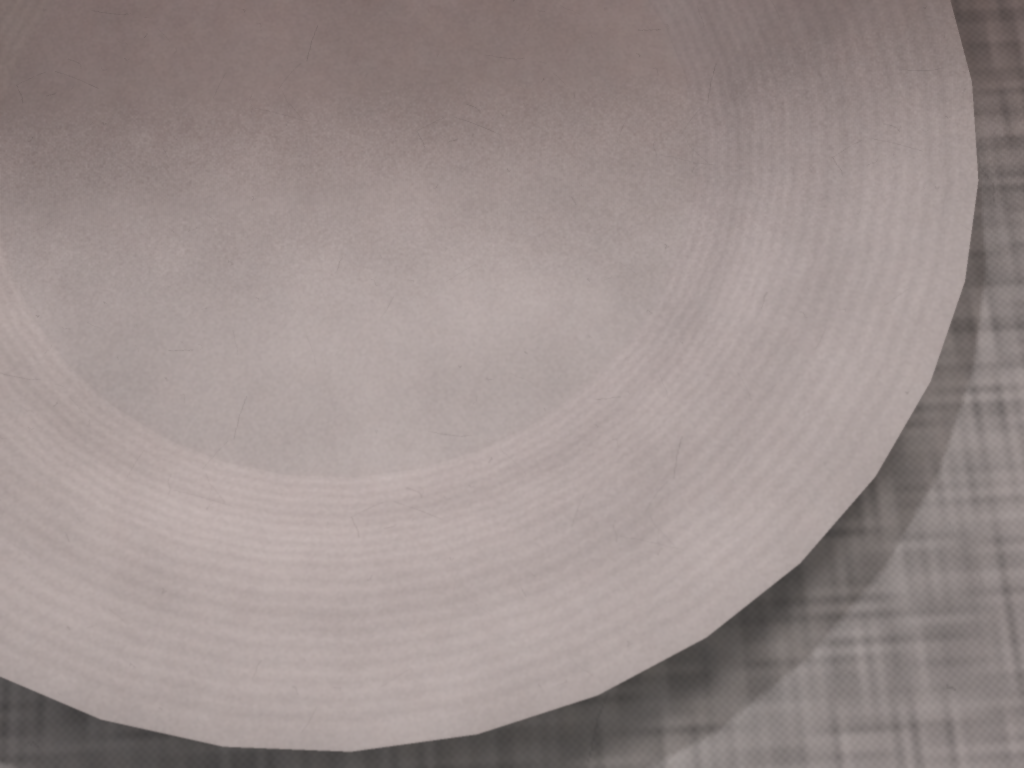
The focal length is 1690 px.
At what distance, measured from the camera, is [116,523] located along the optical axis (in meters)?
0.273

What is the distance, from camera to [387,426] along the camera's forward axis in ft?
0.937

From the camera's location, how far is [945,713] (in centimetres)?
27.3

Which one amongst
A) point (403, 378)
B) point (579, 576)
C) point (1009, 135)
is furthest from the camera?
point (1009, 135)

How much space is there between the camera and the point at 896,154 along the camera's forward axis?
0.960ft

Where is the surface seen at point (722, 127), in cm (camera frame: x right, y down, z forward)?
(3.8, -4.6, 30.4)

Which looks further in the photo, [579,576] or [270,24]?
[270,24]

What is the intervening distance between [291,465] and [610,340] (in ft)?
0.191

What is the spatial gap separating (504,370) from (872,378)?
0.061 m

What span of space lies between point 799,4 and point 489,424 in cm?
9.6

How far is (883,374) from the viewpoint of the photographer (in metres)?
0.277

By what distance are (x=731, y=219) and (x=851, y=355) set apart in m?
0.034

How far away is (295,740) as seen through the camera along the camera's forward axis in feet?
0.836

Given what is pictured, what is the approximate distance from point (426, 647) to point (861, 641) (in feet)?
0.236

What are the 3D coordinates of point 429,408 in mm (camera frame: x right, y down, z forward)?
(-14, 4, 287)

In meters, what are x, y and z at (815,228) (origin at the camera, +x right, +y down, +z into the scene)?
(0.052, -0.027, 0.291)

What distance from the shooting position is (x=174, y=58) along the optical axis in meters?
0.310

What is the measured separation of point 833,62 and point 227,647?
146 mm

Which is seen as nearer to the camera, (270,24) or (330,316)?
(330,316)

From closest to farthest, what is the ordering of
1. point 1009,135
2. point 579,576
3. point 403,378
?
point 579,576, point 403,378, point 1009,135

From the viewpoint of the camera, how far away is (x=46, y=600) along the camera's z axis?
10.42 inches

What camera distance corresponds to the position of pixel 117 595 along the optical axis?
0.266m

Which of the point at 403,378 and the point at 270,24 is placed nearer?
the point at 403,378
